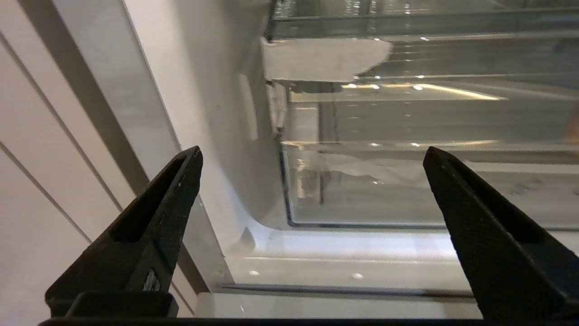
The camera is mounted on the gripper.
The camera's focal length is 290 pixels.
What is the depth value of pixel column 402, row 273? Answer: That's 0.214m.
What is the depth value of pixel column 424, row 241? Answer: That's 0.204m.
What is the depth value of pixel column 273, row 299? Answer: That's 0.225m.
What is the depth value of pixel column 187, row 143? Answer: That's 0.147m.
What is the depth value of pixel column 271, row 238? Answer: That's 0.209m.
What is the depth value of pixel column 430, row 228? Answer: That's 0.204m.
